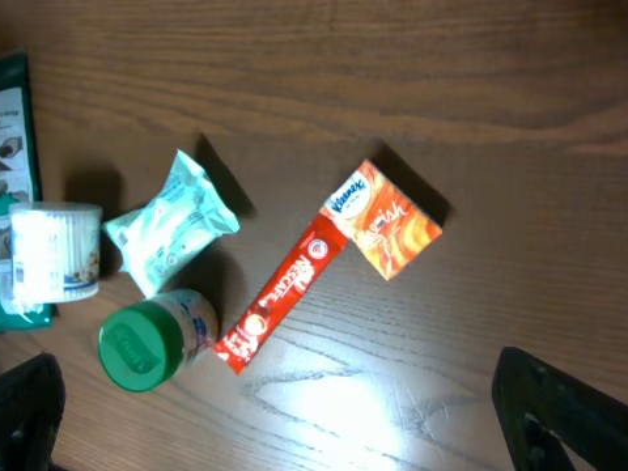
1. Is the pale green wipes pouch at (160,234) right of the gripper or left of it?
Left
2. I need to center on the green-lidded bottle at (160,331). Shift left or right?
Left
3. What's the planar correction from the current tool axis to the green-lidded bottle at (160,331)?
3.2 inches to the left and 4.9 inches down
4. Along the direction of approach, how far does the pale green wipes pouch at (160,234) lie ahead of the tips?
Approximately 10.2 inches
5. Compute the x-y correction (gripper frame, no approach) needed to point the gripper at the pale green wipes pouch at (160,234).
3.8 inches to the left and 3.2 inches down
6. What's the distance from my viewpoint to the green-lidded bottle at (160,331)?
Approximately 12.2 inches
